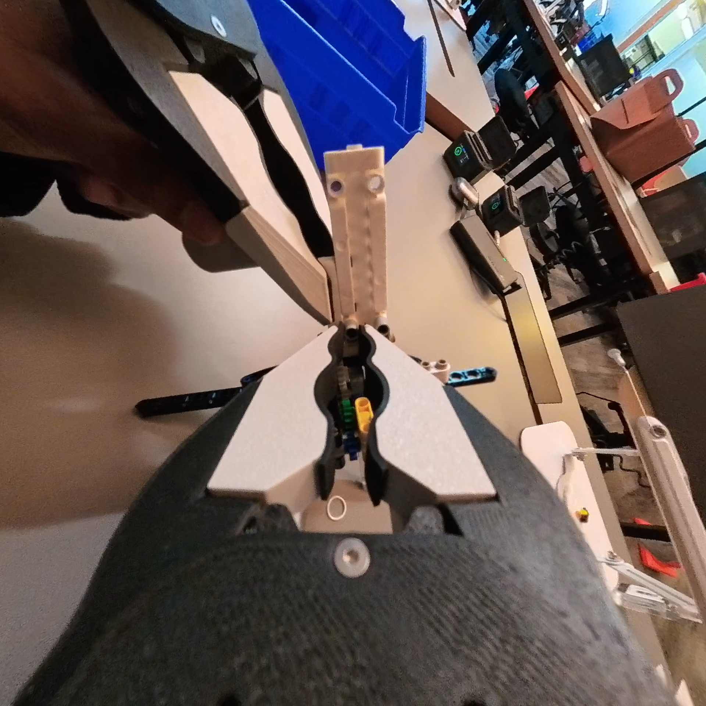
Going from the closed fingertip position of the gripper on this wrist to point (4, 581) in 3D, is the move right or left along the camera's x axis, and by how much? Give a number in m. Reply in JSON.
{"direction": "left", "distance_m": 0.158}

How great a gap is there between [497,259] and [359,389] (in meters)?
0.433

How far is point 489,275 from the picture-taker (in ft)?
1.508

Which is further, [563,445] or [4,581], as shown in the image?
[563,445]

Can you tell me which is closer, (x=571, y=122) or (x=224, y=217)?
(x=224, y=217)

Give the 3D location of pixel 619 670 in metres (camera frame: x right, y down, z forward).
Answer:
(0.036, 0.043, 0.040)

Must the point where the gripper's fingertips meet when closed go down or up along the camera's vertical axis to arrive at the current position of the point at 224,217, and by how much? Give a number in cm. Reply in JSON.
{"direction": "up", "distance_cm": 3.5}

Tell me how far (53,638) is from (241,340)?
0.177m

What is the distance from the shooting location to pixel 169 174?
0.111 meters

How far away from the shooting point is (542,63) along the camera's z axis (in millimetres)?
1745

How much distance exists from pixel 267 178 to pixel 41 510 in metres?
0.192

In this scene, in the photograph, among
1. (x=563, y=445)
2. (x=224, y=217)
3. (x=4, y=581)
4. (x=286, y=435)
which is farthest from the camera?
(x=563, y=445)

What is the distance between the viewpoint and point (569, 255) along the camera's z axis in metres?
1.539

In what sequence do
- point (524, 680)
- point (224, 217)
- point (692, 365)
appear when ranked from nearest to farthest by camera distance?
1. point (524, 680)
2. point (224, 217)
3. point (692, 365)

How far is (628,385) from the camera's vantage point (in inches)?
12.33

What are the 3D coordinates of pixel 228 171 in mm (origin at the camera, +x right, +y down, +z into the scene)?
(-42, -60, 99)

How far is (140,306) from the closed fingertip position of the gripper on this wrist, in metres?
0.151

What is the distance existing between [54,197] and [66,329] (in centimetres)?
9.1

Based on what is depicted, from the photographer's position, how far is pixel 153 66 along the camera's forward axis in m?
0.084

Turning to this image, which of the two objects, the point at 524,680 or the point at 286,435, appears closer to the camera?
the point at 524,680

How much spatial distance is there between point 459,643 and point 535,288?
2.255 ft

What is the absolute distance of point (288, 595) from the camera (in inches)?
1.79

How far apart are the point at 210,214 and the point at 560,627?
0.148 meters

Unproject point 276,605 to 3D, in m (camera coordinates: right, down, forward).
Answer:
(-0.011, 0.038, 0.045)

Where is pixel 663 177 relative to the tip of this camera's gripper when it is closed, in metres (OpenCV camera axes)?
(2.753, -1.537, 2.470)

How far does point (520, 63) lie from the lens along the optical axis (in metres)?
2.466

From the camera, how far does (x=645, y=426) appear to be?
28.8 cm
